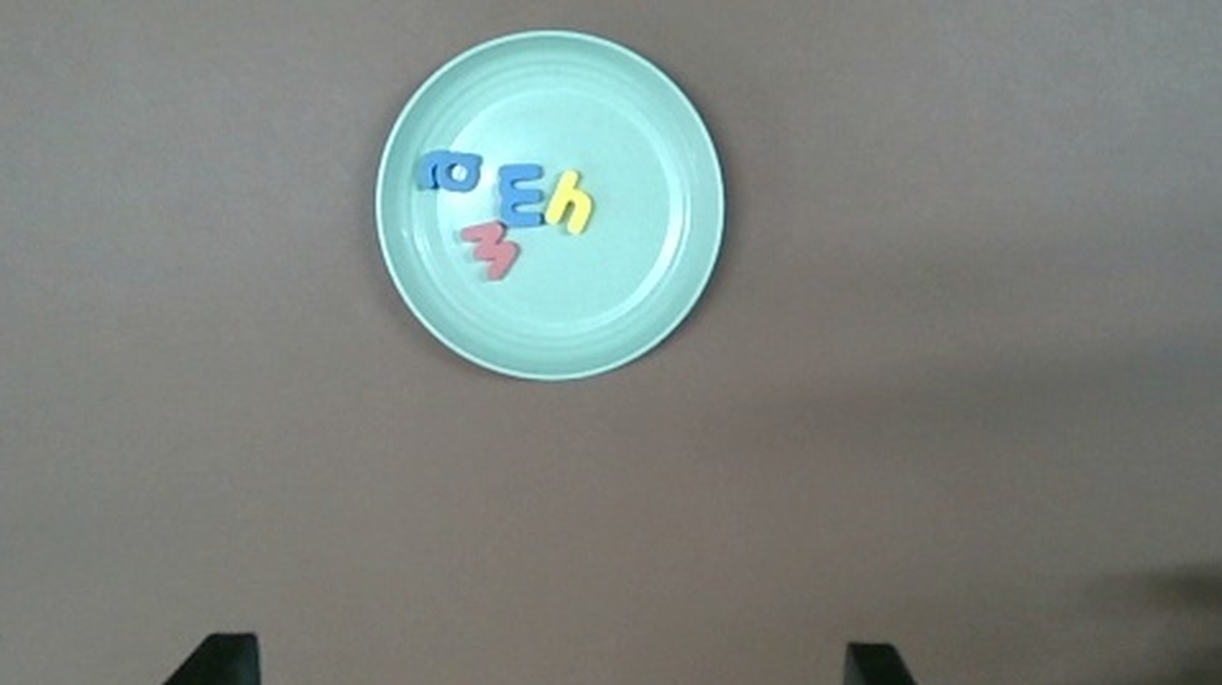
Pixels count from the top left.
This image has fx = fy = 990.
Q: How far does the camera sit from the blue plate? Reply in plain English.
A: Seen from the camera, the blue plate lies at a depth of 23.3 inches.
Q: Tell me how wide the blue plate is. Reply in plain English.
A: The blue plate measures 7.9 inches across.
